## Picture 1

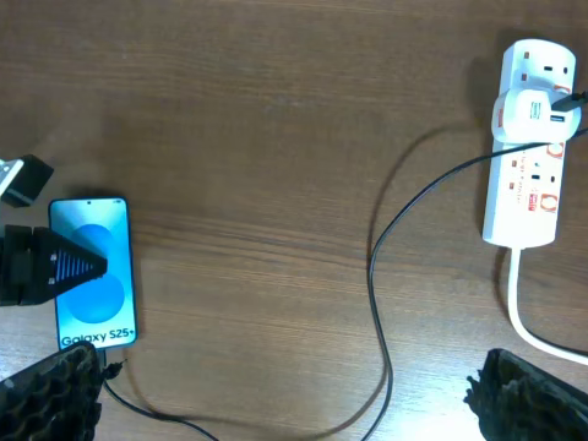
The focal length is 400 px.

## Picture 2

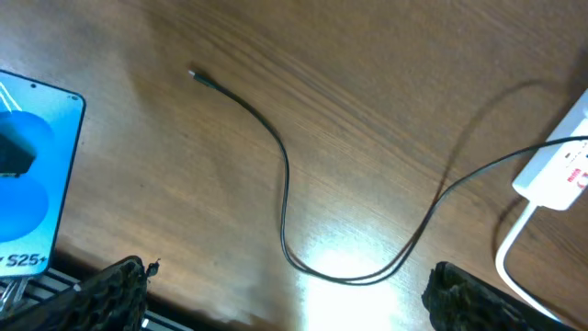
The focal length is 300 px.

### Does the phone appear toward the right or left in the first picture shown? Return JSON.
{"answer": "left"}

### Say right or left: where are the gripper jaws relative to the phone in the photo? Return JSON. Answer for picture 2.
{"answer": "right"}

